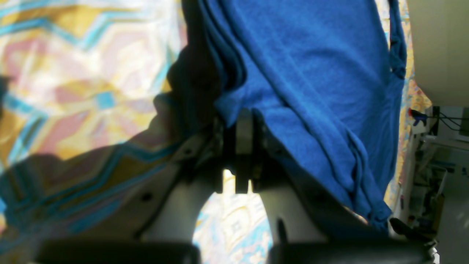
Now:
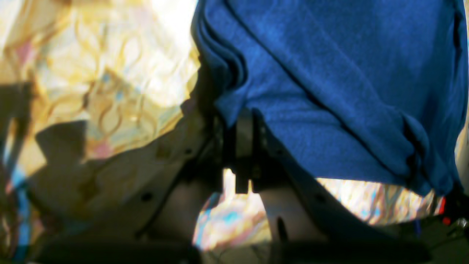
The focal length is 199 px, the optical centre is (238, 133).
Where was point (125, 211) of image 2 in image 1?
on the gripper
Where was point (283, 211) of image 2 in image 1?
on the gripper
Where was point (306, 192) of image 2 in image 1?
on the gripper
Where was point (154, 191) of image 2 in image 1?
on the gripper
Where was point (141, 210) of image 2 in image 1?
on the gripper
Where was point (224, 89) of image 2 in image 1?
moved
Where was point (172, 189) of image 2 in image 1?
on the gripper
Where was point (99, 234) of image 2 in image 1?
on the gripper
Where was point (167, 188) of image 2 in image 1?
on the gripper
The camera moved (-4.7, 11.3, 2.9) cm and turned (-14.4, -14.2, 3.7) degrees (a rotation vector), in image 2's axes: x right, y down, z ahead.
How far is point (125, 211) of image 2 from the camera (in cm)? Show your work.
Same point in image 1: it moves with the camera, so can't triangulate
Estimated depth ≈ 5.7 cm
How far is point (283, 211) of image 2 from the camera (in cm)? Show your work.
Same point in image 1: it moves with the camera, so can't triangulate
Estimated depth ≈ 7.6 cm
